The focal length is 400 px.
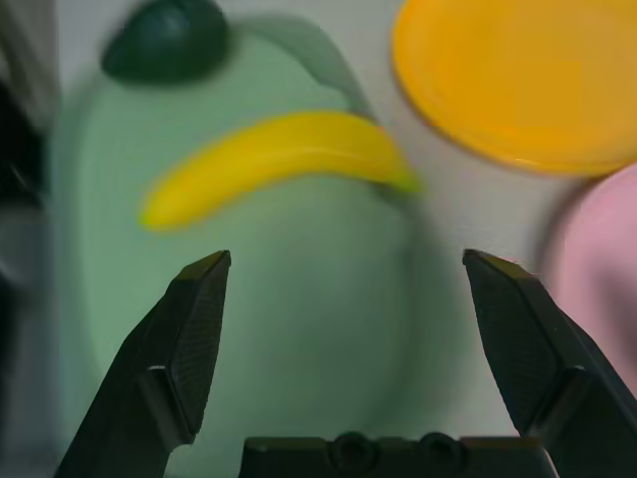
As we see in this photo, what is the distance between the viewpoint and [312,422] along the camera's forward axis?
0.193 metres

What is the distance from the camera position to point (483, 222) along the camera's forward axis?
0.218 metres

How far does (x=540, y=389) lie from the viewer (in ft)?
0.272

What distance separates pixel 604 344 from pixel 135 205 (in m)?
0.260

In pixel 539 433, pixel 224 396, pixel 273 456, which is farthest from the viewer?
pixel 224 396

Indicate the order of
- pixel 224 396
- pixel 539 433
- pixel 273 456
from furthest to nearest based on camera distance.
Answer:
pixel 224 396, pixel 539 433, pixel 273 456

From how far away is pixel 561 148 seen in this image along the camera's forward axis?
231 mm

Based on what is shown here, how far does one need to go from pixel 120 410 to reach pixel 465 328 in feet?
0.555

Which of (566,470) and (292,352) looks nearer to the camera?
(566,470)

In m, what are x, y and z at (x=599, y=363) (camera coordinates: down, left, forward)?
(0.024, -0.054, 0.076)

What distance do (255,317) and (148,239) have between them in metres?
0.082

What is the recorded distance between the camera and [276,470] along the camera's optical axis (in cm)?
6.0

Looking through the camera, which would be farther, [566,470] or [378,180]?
[378,180]

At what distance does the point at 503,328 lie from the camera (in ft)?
0.328

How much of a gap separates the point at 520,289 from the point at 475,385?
113 millimetres

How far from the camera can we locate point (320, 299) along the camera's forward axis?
21.2 centimetres

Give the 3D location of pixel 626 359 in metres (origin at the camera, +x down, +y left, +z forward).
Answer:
(0.054, -0.139, 0.180)

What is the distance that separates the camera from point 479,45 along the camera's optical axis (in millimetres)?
269

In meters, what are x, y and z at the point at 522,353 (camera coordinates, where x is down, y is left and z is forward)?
(0.026, -0.046, 0.091)

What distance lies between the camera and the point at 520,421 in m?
0.090

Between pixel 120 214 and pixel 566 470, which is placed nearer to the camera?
pixel 566 470

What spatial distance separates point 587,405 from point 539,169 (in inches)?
7.15

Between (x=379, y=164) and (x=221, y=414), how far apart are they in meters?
0.157
